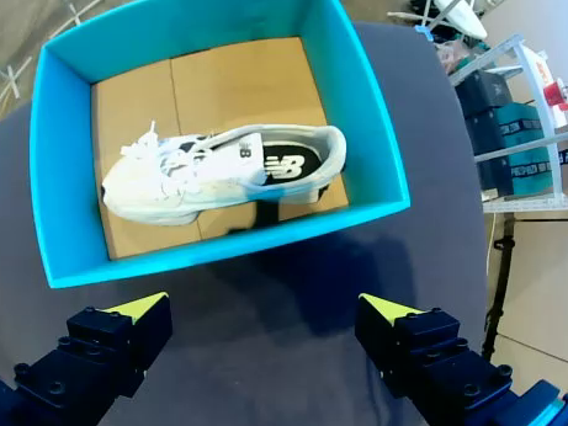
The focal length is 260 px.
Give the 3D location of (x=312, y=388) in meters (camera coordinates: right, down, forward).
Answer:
(0.053, 0.293, 0.361)

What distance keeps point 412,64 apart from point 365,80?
275mm

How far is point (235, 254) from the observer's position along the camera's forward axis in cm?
20.5

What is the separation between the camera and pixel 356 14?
124.8 cm

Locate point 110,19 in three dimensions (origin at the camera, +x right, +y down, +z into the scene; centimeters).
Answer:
(-19.9, -22.8, 18.8)

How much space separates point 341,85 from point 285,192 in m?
0.156

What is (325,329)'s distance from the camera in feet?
1.196

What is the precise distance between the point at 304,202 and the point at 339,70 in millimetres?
180

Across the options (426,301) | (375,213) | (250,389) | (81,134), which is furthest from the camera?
(426,301)

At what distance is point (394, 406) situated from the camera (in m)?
0.389

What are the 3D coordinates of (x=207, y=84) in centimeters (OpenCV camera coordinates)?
(-10.8, -18.7, 33.2)

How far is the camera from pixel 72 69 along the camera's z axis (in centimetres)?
23.6

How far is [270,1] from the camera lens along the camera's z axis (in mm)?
257

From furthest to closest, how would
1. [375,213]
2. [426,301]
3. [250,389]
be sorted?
[426,301] → [250,389] → [375,213]

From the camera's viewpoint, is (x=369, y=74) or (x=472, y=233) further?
(x=472, y=233)

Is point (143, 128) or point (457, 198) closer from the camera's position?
point (143, 128)

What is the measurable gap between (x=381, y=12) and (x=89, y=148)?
1864mm

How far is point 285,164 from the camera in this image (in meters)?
0.307

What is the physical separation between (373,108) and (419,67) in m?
0.300

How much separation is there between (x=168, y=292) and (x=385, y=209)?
0.297 m

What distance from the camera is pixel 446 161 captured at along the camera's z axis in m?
0.406

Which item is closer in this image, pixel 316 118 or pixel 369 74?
pixel 369 74

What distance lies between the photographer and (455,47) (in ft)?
3.455
